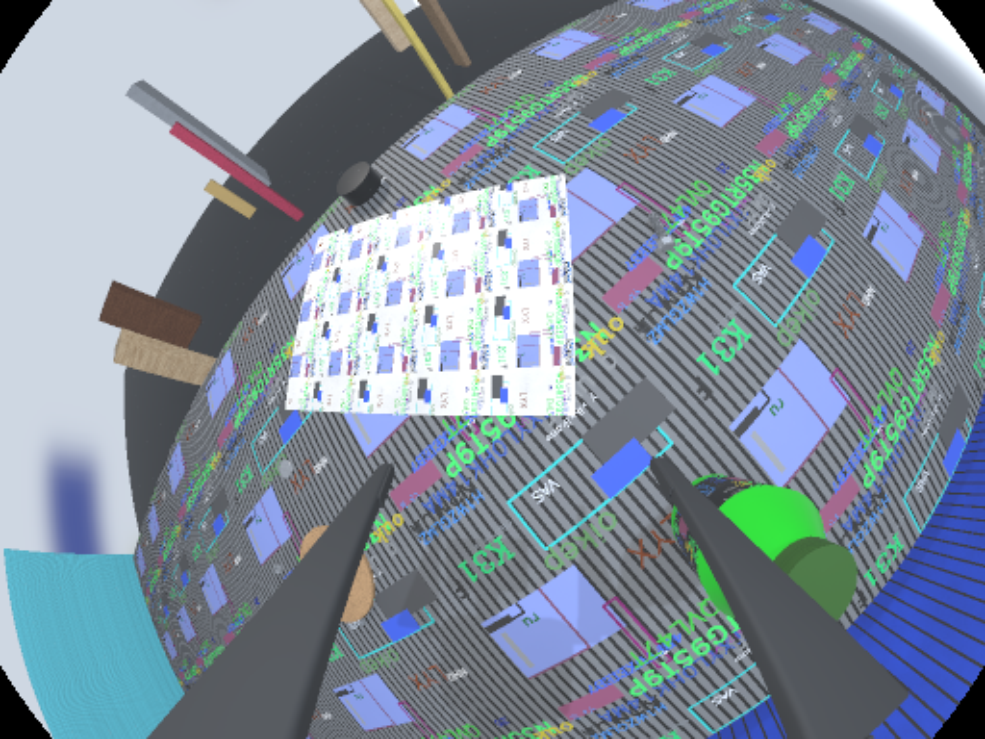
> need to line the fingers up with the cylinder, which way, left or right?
left
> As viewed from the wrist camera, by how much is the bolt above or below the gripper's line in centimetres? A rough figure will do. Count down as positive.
-7
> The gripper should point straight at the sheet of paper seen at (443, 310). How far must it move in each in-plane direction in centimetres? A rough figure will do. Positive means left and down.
[5, -1]
